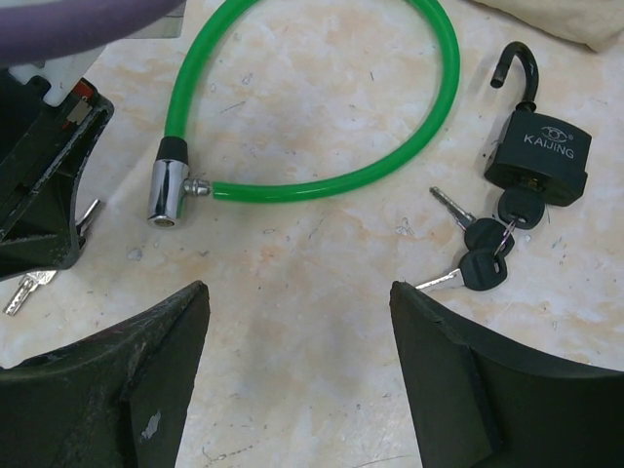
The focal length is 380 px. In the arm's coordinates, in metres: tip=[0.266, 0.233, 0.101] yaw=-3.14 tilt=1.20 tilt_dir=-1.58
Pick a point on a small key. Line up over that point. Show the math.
Small key: pixel (482, 270)
Spot straight below the gripper: (301, 316)
Gap right in the picture ≈ 0.111 m
Gap up in the picture ≈ 0.027 m
Picture right, in the arm's axes = (cos(yaw), sin(yaw)) = (cos(-3.14), sin(-3.14)) = (-1.000, -0.002)
Picture up, in the arm's axes = (-sin(yaw), cos(yaw)) = (0.002, -1.000)
Move = gap right × picture right + gap up × picture up = 0.111 × (-1.000, -0.002) + 0.027 × (0.002, -1.000) = (-0.111, -0.027) m
Target = tip + move = (0.266, 0.233) + (-0.111, -0.027) = (0.155, 0.206) m
Length of the move = √((-0.111)² + (-0.027)²) = 0.114 m
Lined up already (within 0.02 m)? 0.114 ≥ 0.02, so no
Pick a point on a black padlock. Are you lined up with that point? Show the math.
Black padlock: pixel (540, 153)
Spot straight below the gripper: (301, 316)
Gap right in the picture ≈ 0.149 m
Gap up in the picture ≈ 0.097 m
Picture right, in the arm's axes = (cos(yaw), sin(yaw)) = (cos(-3.14), sin(-3.14)) = (-1.000, -0.002)
Picture up, in the arm's axes = (-sin(yaw), cos(yaw)) = (0.002, -1.000)
Move = gap right × picture right + gap up × picture up = 0.149 × (-1.000, -0.002) + 0.097 × (0.002, -1.000) = (-0.149, -0.097) m
Target = tip + move = (0.266, 0.233) + (-0.149, -0.097) = (0.117, 0.136) m
Length of the move = √((-0.149)² + (-0.097)²) = 0.178 m
Lined up (within 0.02 m)? 0.178 ≥ 0.02, so no
